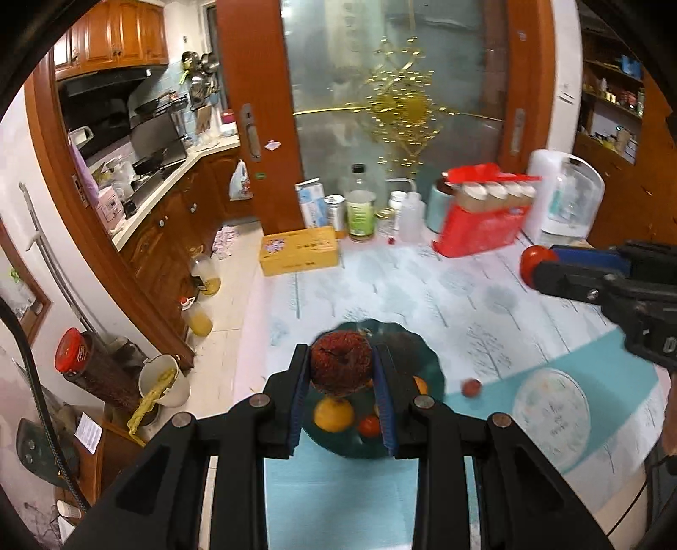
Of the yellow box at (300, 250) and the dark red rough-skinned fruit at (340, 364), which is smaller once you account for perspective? the dark red rough-skinned fruit
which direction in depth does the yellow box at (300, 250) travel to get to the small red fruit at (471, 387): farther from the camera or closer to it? closer
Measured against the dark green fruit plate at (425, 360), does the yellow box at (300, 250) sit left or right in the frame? left
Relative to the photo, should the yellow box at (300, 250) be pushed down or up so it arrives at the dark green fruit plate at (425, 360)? down
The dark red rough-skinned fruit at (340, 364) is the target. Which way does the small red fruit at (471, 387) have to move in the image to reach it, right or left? left
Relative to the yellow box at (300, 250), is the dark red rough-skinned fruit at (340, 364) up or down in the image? down
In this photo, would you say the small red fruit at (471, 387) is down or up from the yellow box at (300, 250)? down
